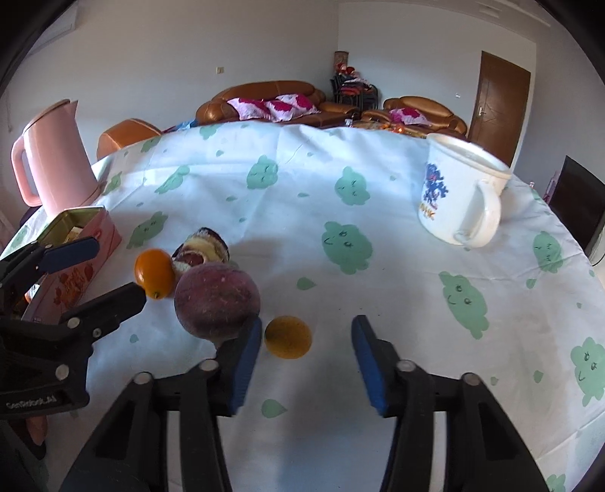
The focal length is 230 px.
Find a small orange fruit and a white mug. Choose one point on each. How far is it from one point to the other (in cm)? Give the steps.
Small orange fruit: pixel (287, 338), depth ≈ 12.2 cm
White mug: pixel (459, 193), depth ≈ 17.1 cm
Difference across the image ≈ 18.2 cm
Depth difference = 17.1 − 12.2 = 4.9 cm
Total distance = √(difference across the image² + depth difference²) = √(18.2² + 4.9²) = 18.8 cm
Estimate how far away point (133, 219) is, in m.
0.239
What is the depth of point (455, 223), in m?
0.193
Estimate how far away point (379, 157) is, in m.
0.280
